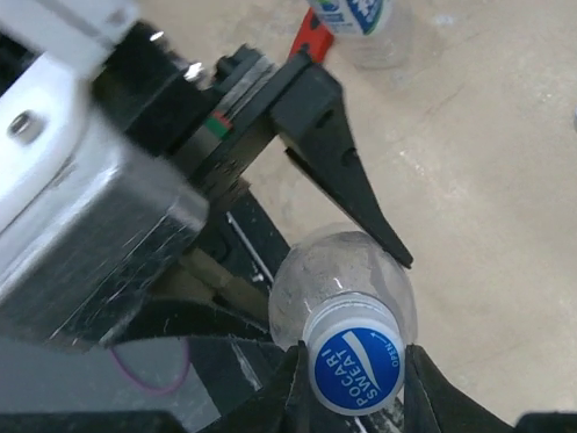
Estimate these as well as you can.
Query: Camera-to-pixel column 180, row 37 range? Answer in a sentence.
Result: Pixel column 180, row 37 sits about 61cm away.
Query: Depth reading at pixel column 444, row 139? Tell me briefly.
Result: Close to 44cm.
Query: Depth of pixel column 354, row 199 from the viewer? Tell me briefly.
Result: Close to 19cm.
